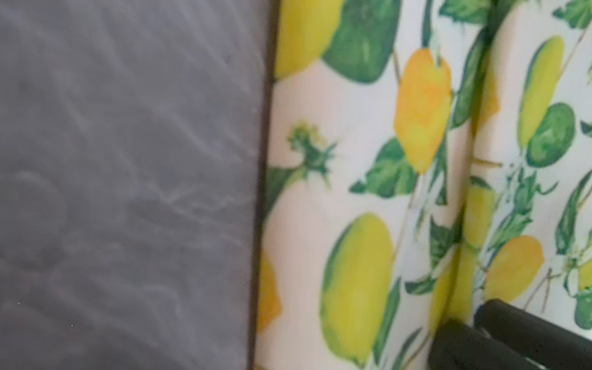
quick q: the spot at column 76, row 367 under 5.1 centimeters from the cam?
A) Yes B) No

B) No

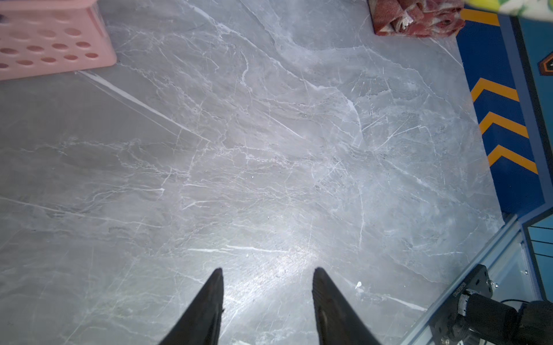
quick q: the spot at column 420, row 86 under 65 centimeters from the cam?
A) Yes B) No

A) Yes

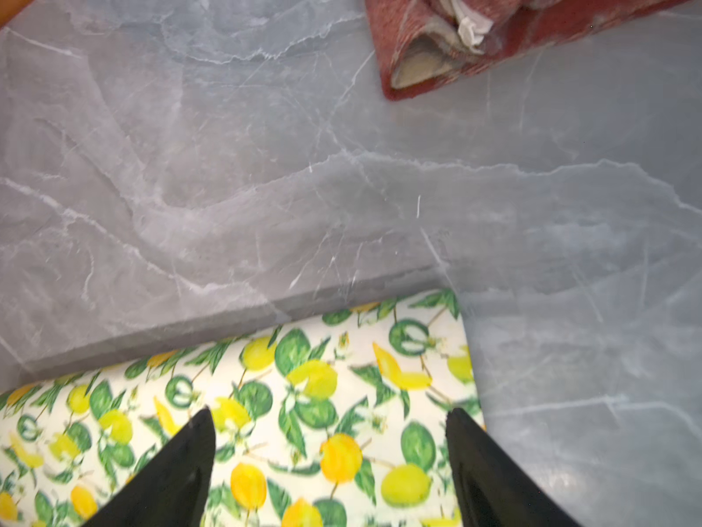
quick q: the spot at column 449, row 232 under 30 centimeters from the cam?
A) No B) Yes

B) Yes

